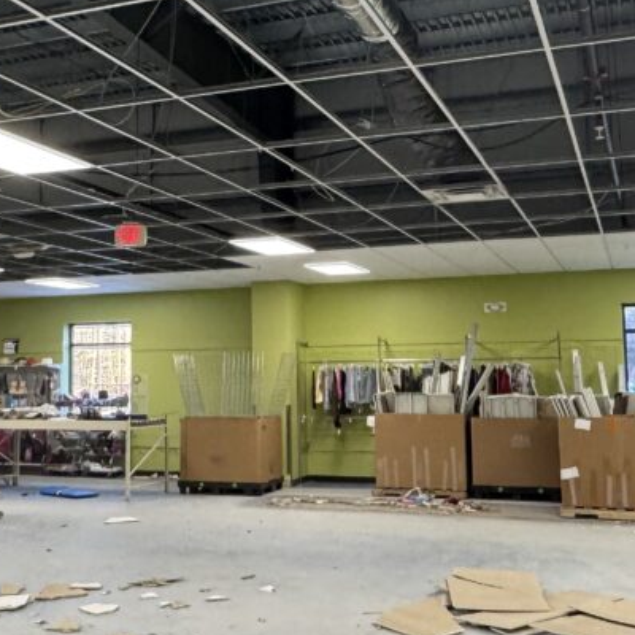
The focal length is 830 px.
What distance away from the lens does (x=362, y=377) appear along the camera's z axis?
11.7m

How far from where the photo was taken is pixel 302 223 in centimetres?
827

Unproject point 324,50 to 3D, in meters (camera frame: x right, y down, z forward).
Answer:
(0.04, -1.55, 4.73)

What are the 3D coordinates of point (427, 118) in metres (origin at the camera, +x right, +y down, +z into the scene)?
(0.68, -1.24, 5.07)

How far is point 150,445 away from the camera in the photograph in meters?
13.4

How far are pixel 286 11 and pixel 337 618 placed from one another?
3.64 meters

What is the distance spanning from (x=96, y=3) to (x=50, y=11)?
0.25 m

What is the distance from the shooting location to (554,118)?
4.85 metres

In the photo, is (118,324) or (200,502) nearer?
(200,502)

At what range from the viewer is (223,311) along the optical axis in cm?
1320

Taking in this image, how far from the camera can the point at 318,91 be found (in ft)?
16.6

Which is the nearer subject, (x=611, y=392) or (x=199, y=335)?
(x=611, y=392)

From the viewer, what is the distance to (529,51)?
381 cm

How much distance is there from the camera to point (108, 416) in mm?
11703

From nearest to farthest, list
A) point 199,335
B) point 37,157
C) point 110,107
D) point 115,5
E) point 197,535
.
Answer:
point 115,5 → point 110,107 → point 37,157 → point 197,535 → point 199,335

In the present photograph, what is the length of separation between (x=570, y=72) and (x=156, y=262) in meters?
6.79

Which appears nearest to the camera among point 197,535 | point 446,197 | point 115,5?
point 115,5

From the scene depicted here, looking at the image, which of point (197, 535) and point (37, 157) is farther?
point (197, 535)

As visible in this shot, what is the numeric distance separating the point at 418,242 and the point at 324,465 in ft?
14.9

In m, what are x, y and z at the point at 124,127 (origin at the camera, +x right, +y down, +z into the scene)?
(-1.21, -1.20, 5.20)

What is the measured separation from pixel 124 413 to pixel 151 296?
2.43 m

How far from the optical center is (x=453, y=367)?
11.3m

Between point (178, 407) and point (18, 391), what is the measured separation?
9.53 feet
